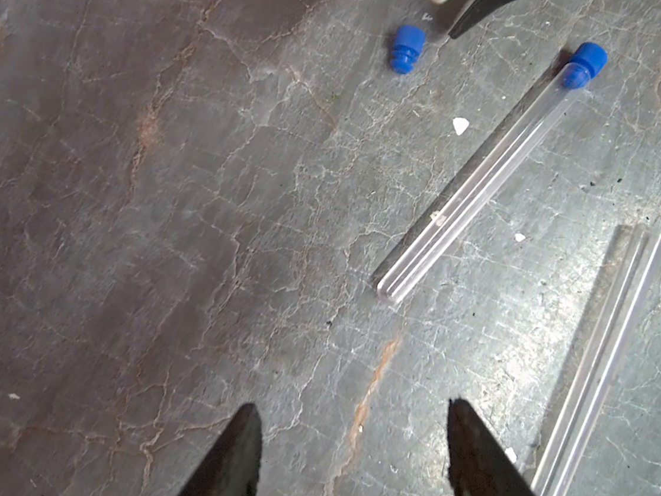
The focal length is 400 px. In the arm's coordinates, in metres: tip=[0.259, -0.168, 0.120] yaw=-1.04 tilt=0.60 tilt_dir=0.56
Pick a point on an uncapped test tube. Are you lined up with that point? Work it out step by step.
Uncapped test tube: at (596, 353)
Where the gripper would land if it went straight down: (360, 331)
Error right in the picture ≈ 0.119 m
Error up in the picture ≈ -0.010 m
Picture right, in the arm's axes = (cos(yaw), sin(yaw)) = (cos(-1.04), sin(-1.04)) = (0.506, -0.862)
Picture up, in the arm's axes = (-sin(yaw), cos(yaw)) = (0.862, 0.506)
Move = error right · picture right + error up · picture up = 0.119 · (0.506, -0.862) + (-0.010) · (0.862, 0.506) = (0.052, -0.108) m
New position = tip + move = (0.259, -0.168) + (0.052, -0.108) = (0.311, -0.276) m
Length of the move = √(0.052² + (-0.108)²) = 0.120 m
Lined up (within 0.02 m)? 0.120 ≥ 0.02, so no
